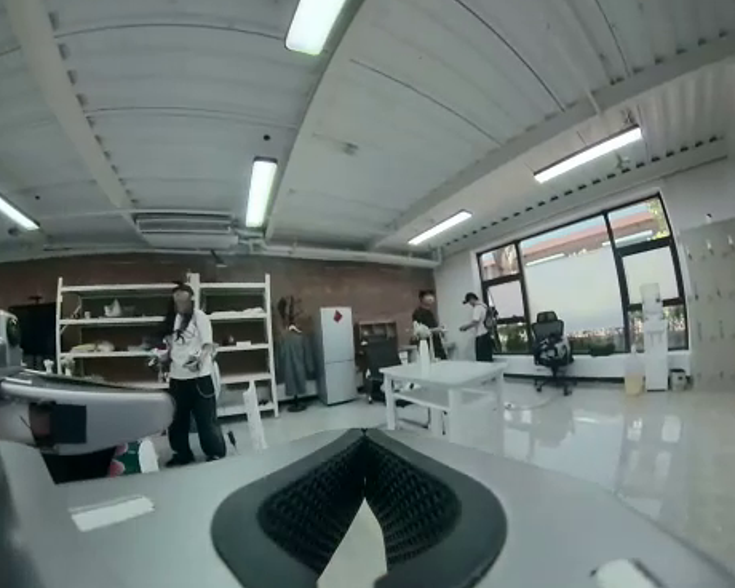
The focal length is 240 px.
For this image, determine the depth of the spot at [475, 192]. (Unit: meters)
Roughly 3.183 m.

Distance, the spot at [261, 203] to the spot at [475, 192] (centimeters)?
281.8 cm

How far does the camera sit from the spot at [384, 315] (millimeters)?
It's about 4796 mm away.

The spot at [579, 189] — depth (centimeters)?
Its depth is about 292.5 cm.

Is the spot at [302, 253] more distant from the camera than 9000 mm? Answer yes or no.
No.

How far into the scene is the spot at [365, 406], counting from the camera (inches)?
132.4 in.

